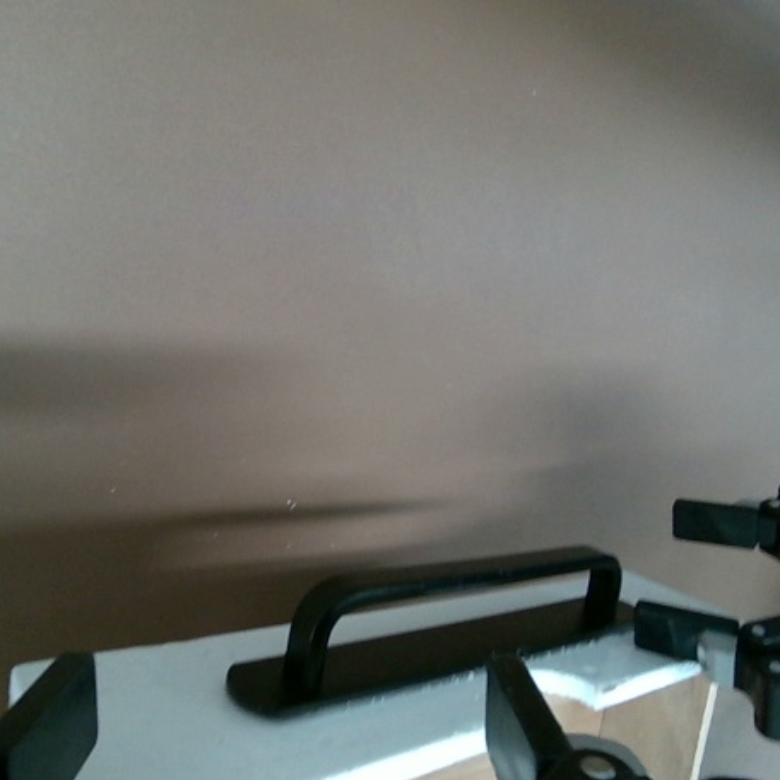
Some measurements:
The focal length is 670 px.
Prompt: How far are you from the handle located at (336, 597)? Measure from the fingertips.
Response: 6.7cm.

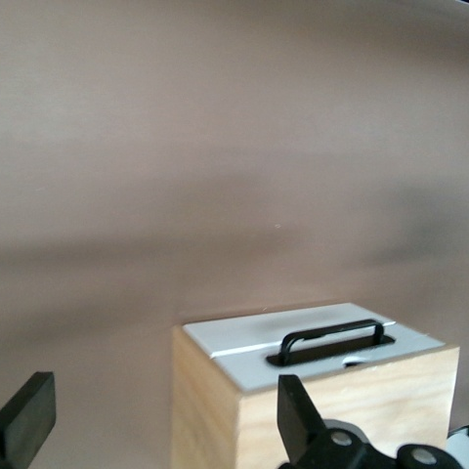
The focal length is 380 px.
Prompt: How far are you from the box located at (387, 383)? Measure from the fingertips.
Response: 41.0cm.

